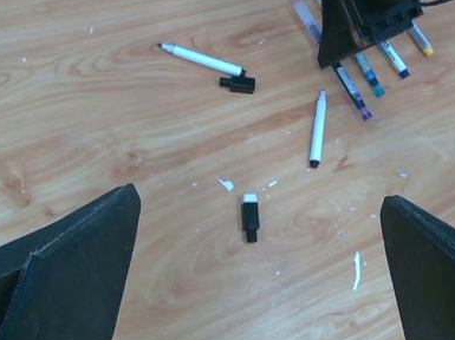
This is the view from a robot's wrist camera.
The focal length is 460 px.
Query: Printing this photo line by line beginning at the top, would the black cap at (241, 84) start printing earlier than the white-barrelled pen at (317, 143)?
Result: yes
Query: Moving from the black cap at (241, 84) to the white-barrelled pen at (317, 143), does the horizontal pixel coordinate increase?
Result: yes
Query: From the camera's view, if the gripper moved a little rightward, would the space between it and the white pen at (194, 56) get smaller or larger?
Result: larger
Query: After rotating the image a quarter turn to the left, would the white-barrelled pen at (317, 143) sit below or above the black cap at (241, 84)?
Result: above
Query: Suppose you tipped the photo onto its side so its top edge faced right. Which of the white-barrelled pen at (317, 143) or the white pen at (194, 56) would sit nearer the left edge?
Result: the white-barrelled pen
